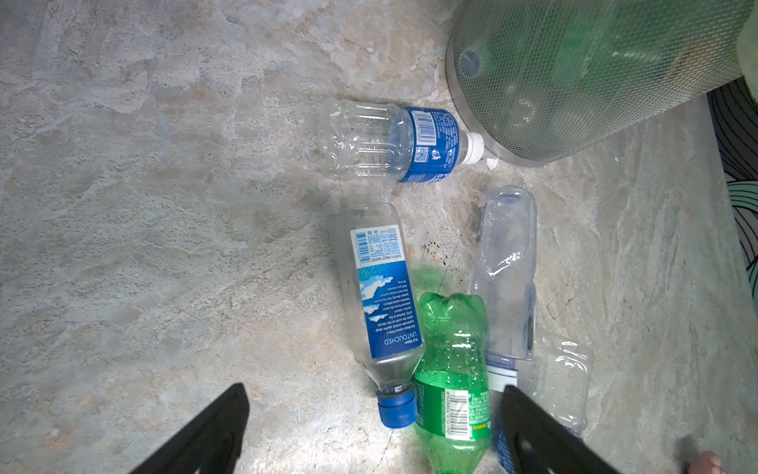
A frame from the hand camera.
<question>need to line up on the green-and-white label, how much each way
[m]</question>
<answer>right by 0.061, down by 0.105</answer>
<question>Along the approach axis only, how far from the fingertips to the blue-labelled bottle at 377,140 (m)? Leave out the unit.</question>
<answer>0.165</answer>
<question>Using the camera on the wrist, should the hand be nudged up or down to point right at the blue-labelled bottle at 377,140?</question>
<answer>up</answer>
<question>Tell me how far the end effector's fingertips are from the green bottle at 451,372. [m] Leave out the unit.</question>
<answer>0.133</answer>
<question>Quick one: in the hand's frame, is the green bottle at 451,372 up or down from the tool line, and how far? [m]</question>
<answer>down by 0.087</answer>
